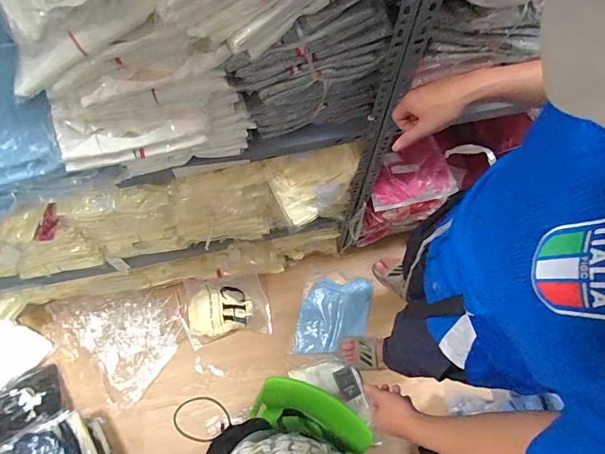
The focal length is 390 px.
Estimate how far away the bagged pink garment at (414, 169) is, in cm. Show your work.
Edge pixels: (371, 196), (448, 165)
True span ≈ 22.9 cm
Span in pixels = √((448 - 371)² + (196 - 165)²) = 83 px
Depth = focal length · true span / span in pixels = 390 · 22.9 / 83 = 107.6 cm
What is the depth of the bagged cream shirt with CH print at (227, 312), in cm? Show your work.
Edge pixels: (183, 321), (268, 302)
True span ≈ 30.8 cm
Span in pixels = √((268 - 183)² + (321 - 302)²) = 87 px
Depth = focal length · true span / span in pixels = 390 · 30.8 / 87 = 138.1 cm
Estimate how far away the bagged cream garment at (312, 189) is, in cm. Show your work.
Edge pixels: (265, 175), (360, 156)
True span ≈ 21.8 cm
Span in pixels = √((360 - 265)² + (175 - 156)²) = 97 px
Depth = focal length · true span / span in pixels = 390 · 21.8 / 97 = 87.6 cm
